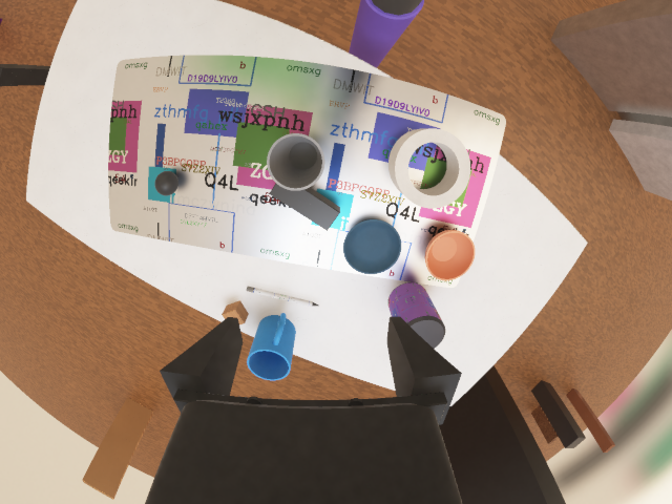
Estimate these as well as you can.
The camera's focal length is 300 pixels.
The estimated depth of the surface at column 155, row 219 from the camera is 45.4 centimetres.
For the can near column 417, row 312 versus the pen near column 281, row 296, closer to the camera is the can.
Judging by eye, the block near column 309, row 205 is 41.6 centimetres from the camera.
The cup near column 295, row 162 is at a depth of 42.1 centimetres.
